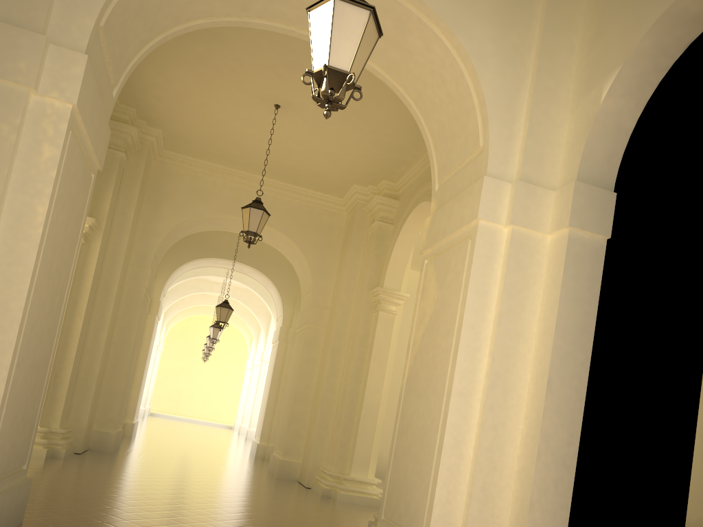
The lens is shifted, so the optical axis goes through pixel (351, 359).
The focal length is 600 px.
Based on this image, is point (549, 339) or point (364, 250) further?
point (364, 250)

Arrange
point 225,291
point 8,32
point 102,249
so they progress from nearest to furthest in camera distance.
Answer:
point 8,32 → point 102,249 → point 225,291

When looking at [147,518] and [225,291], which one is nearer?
[147,518]

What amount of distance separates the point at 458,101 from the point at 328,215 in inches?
321

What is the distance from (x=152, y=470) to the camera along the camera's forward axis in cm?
1107

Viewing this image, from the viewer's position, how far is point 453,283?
5.96m

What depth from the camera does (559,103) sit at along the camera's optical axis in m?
5.84

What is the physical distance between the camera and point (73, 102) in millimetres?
4744

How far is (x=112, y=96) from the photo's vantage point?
19.8 feet

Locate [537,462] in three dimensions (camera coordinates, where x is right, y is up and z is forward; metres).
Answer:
(1.62, -0.90, 5.22)

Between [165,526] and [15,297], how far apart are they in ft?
10.4

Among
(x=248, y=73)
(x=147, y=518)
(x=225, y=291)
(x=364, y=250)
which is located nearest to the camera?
(x=147, y=518)

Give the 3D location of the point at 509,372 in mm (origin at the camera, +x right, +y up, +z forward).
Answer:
(1450, -125, 5535)

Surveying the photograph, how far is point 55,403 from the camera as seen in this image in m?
10.8

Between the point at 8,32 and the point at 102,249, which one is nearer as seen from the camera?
the point at 8,32

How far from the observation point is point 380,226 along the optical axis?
12566 millimetres

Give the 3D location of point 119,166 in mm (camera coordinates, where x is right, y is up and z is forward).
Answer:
(-4392, 3660, 11396)

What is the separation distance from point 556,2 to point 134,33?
4114mm

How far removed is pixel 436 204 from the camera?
22.6ft

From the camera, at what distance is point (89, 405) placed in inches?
457

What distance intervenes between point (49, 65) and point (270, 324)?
22.5 meters

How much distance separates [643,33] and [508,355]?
289 centimetres

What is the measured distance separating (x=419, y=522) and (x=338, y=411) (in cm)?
708
